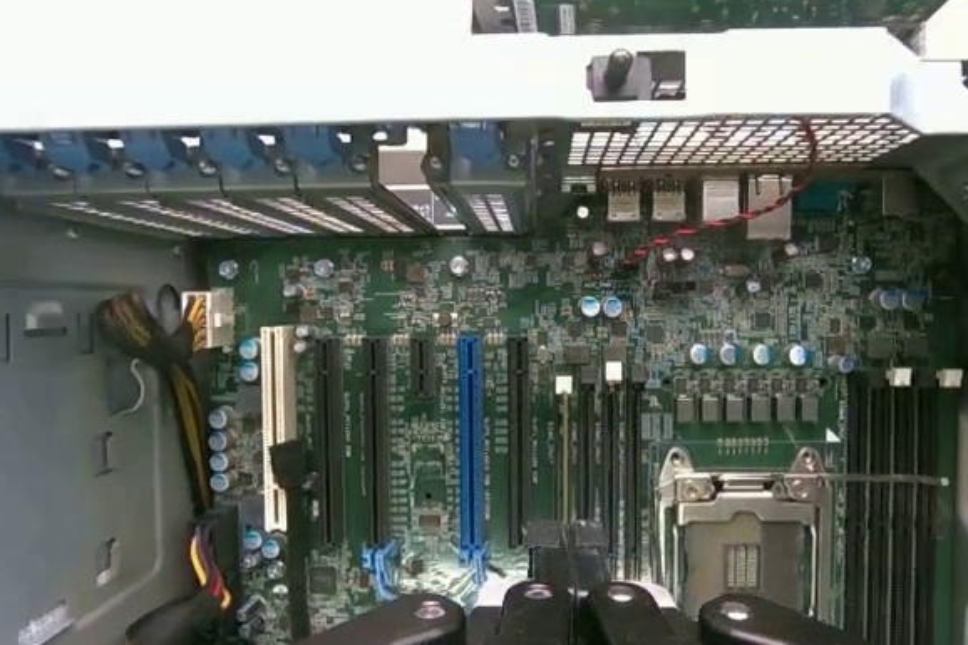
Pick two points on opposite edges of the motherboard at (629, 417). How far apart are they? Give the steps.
True size: about 31.4 cm
Edge pixels: (211, 417), (947, 417)
Apparent size = 947 - 211 = 736 px
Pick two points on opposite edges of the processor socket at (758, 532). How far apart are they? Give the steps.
True size: about 7.5 cm
Edge pixels: (657, 532), (831, 532)
Apparent size = 831 - 657 = 174 px
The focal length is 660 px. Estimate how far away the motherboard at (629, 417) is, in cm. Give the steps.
Depth = focal length * true size / apparent size = 660 * 31.4 / 736 = 28.2 cm
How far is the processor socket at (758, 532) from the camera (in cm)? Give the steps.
Depth = focal length * true size / apparent size = 660 * 7.5 / 174 = 28.4 cm
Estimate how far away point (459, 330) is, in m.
0.284
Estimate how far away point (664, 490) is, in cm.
28.2
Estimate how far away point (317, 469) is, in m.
0.280
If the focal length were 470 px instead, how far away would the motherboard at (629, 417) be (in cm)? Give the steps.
Depth = focal length * true size / apparent size = 470 * 31.4 / 736 = 20.1 cm
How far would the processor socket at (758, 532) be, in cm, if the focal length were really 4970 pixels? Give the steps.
Depth = focal length * true size / apparent size = 4970 * 7.5 / 174 = 214.2 cm
